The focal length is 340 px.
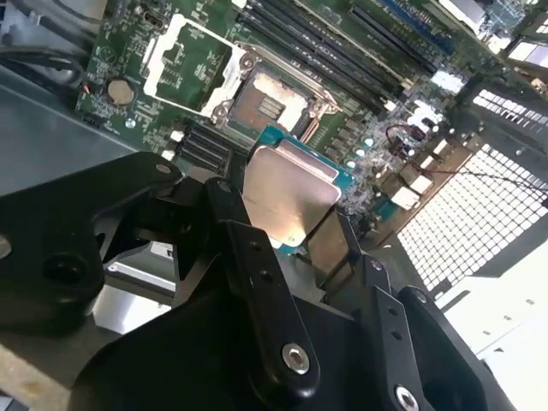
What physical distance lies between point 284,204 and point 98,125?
227 millimetres

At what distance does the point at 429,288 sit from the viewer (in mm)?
270

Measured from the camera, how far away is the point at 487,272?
0.226 meters

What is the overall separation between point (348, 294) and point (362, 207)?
25.8 cm

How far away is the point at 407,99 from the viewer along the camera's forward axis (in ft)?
0.969

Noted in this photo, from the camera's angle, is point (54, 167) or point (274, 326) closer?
point (274, 326)

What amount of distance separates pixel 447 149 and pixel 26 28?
37.0cm

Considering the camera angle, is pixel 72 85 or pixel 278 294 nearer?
pixel 278 294

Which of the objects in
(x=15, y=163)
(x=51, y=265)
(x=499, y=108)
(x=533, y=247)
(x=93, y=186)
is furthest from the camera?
(x=499, y=108)

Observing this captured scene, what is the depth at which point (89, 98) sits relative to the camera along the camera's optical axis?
0.932 feet

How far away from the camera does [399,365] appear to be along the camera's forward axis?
0.073 metres

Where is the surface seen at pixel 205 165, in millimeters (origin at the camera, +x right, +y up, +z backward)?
(-63, 37, -319)

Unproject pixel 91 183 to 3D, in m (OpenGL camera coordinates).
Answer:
(-0.045, 0.005, -0.084)

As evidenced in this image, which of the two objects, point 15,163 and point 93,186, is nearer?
point 93,186

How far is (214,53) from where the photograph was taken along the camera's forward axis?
0.270m

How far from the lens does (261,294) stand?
0.072 meters

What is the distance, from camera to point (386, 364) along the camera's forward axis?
0.071 metres

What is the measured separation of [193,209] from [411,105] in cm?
26.0

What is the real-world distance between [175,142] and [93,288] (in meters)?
0.247

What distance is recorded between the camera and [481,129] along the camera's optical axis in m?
0.284

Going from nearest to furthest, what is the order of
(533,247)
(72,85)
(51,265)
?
1. (51,265)
2. (533,247)
3. (72,85)

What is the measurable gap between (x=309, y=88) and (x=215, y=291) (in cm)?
24.2

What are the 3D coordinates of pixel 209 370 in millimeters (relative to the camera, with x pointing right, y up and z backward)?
(-12, -30, -62)
